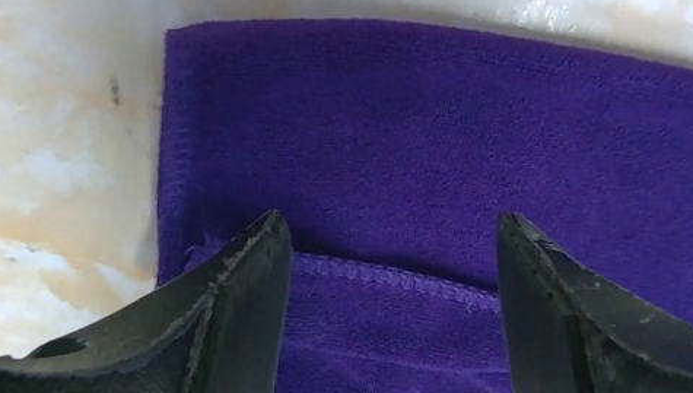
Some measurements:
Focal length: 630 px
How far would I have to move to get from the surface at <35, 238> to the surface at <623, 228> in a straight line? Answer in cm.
That's roughly 18.3 cm.
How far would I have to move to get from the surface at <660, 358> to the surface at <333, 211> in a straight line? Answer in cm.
That's roughly 13.1 cm.
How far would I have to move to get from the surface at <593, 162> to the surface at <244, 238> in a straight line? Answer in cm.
That's roughly 12.0 cm.
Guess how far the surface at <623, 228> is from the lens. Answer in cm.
That's 20.7 cm.
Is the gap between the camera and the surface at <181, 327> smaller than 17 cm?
Yes.
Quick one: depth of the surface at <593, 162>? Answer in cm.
Around 19.4 cm.
